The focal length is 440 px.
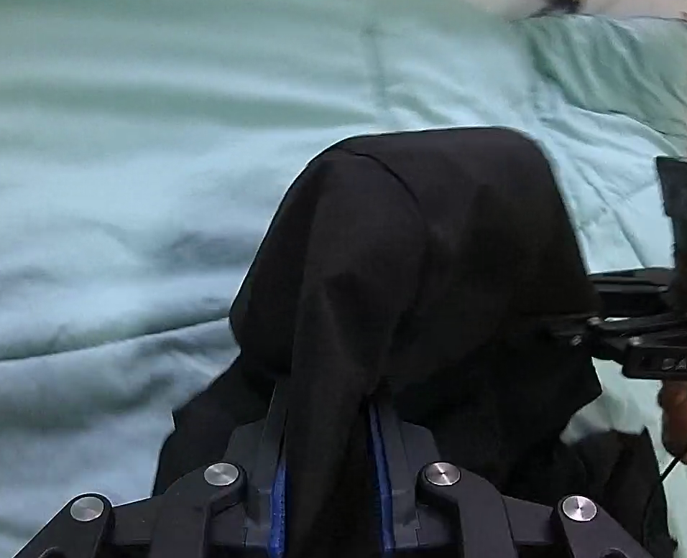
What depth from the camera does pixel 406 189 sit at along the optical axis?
4.15 inches

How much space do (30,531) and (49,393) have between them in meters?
0.049

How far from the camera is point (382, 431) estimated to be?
0.303 ft

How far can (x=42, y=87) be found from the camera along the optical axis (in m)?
0.164

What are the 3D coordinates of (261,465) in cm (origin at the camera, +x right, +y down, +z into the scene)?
(-1.6, 3.7, 8.1)

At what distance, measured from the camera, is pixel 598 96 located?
0.635 metres

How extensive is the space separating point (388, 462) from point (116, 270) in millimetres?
130

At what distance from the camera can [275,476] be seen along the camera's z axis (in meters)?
0.079

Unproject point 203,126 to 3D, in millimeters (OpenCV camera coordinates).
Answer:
(-75, -81, 219)

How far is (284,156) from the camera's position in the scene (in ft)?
0.811

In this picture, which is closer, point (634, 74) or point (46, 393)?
point (46, 393)

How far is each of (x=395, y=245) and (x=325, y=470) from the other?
0.052m

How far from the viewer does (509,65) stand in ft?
1.841

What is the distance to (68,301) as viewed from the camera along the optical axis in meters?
0.141

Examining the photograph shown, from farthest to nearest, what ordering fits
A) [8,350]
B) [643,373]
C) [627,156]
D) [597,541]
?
[627,156] > [643,373] > [8,350] > [597,541]

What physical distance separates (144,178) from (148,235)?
0.030 m

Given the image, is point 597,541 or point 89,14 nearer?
point 597,541

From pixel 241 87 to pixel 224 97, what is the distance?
0.65 inches

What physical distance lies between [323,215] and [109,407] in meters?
0.103

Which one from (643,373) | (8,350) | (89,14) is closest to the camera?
(8,350)

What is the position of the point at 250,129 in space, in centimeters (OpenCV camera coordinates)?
(-5.3, -8.5, 24.0)

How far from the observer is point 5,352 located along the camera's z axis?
0.389ft

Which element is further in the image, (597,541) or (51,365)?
(51,365)
